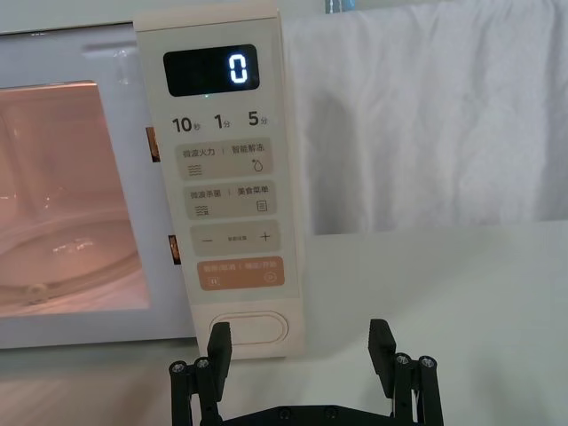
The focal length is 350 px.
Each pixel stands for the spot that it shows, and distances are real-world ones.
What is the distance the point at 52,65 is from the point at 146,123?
0.059m

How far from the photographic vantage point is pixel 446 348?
11.01 inches

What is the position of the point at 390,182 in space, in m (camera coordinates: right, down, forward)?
(0.175, -0.054, 0.575)

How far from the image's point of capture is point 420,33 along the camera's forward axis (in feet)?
1.616

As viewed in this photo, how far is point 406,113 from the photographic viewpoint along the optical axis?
534 mm

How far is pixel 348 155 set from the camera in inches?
22.19

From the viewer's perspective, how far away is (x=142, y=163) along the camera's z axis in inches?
8.50

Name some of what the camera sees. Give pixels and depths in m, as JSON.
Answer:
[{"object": "button", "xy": [248, 328], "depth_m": 0.257}]

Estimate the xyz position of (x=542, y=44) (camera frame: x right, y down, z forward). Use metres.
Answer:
(0.367, -0.241, 0.490)

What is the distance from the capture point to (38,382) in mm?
274

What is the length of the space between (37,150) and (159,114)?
16.01 inches

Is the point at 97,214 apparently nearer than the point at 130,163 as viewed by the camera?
No

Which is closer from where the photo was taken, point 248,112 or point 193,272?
point 248,112

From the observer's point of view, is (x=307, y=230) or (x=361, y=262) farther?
(x=307, y=230)

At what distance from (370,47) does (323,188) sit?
0.732ft

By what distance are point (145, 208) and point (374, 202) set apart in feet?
1.430

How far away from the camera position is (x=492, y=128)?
0.533 meters

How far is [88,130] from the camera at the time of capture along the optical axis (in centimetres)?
48.9
